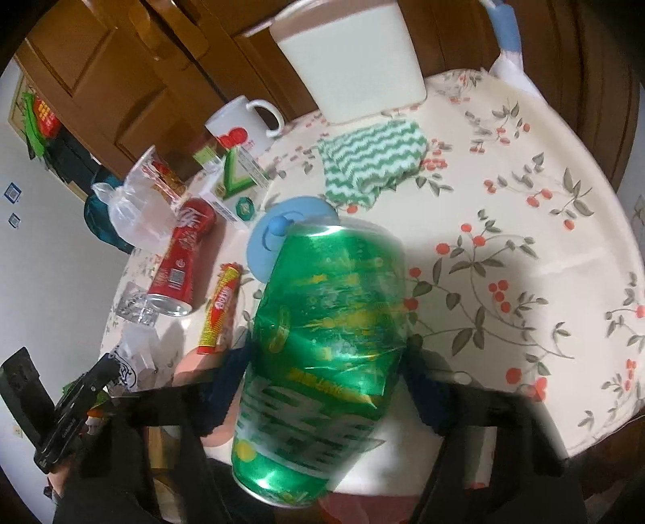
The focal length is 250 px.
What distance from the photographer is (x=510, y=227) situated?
0.460 feet

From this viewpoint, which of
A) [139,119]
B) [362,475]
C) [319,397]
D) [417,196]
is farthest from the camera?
[139,119]

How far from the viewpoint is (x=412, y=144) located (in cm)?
19.4

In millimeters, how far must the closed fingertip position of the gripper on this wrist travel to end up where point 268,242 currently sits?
124

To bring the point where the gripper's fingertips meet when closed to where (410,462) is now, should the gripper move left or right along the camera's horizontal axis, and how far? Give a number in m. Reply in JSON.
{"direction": "right", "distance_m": 0.051}

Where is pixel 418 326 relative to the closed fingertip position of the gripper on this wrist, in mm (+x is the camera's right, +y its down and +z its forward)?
(60, 0, 14)

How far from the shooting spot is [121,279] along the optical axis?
1.413 ft

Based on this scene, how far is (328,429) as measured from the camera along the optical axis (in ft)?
0.267

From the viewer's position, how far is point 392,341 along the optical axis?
0.092 metres

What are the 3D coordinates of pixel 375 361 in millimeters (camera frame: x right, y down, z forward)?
(21, 35, 87)

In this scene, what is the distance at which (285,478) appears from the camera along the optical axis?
2.94 inches

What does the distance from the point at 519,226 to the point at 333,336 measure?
6.24 inches

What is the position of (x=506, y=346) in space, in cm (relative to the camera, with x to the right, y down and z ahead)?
(11.0, 4.6, 11.0)

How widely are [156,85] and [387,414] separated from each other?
1.905 ft

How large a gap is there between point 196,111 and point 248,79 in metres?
0.126

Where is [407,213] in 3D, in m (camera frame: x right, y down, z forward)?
(0.070, -0.043, 0.189)

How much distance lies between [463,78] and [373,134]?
0.722ft

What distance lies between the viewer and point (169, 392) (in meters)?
0.063

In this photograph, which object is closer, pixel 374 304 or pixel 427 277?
pixel 374 304

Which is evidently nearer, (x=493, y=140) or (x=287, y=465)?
(x=287, y=465)

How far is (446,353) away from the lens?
12.7cm

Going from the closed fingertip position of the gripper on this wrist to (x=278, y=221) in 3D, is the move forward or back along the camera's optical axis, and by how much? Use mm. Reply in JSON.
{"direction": "forward", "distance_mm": 92}

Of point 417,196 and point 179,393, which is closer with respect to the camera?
point 179,393

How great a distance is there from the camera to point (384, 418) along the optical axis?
0.124 metres

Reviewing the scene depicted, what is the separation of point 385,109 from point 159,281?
340mm

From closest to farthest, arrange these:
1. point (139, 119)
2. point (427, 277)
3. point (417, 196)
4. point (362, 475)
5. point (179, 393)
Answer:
point (179, 393)
point (362, 475)
point (427, 277)
point (417, 196)
point (139, 119)

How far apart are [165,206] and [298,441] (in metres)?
0.353
